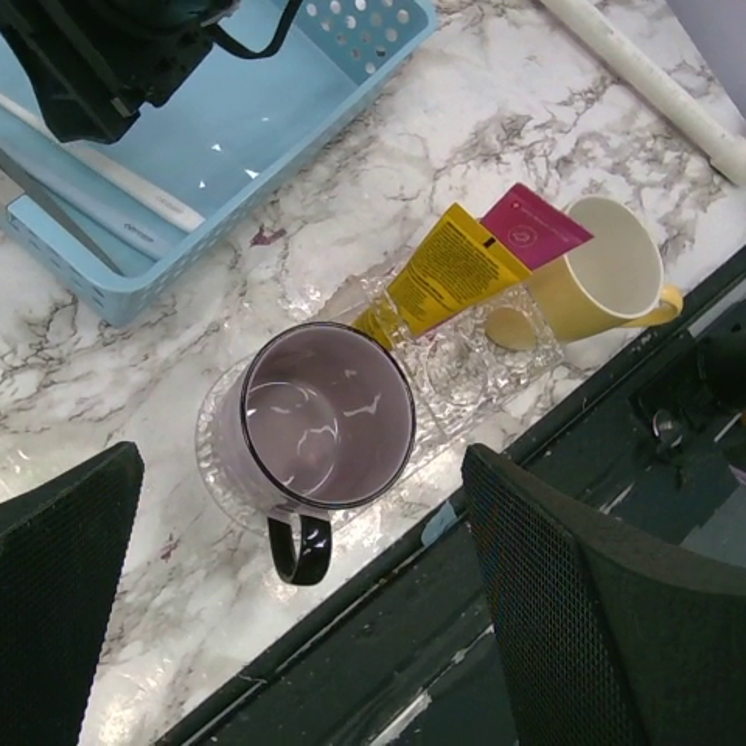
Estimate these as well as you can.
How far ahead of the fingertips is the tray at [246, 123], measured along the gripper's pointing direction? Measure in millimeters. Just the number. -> 320
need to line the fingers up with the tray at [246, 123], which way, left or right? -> left
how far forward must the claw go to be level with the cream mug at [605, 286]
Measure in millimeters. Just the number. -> 225
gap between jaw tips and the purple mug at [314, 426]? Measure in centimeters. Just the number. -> 21.6
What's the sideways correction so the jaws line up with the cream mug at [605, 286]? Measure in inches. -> 7.5 to the right
